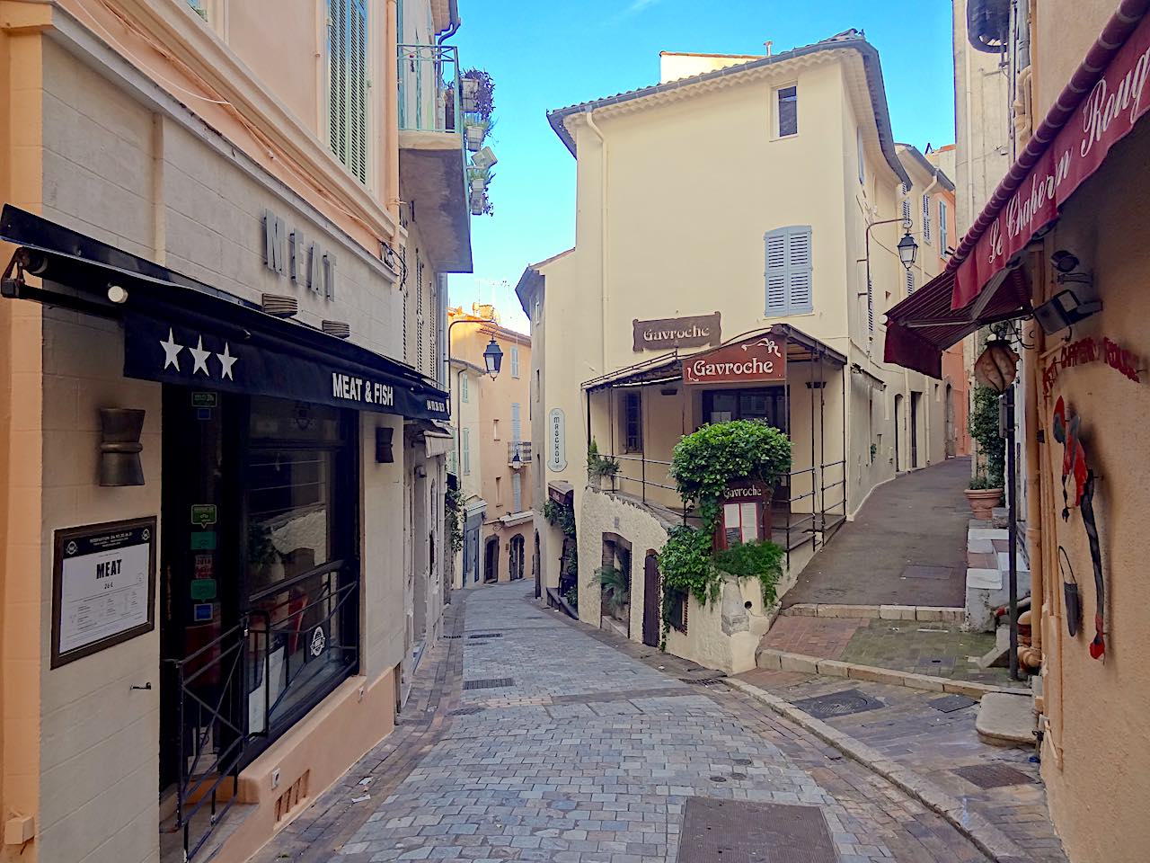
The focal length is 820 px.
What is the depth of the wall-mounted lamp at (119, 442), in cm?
373.0
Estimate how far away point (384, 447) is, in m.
8.133
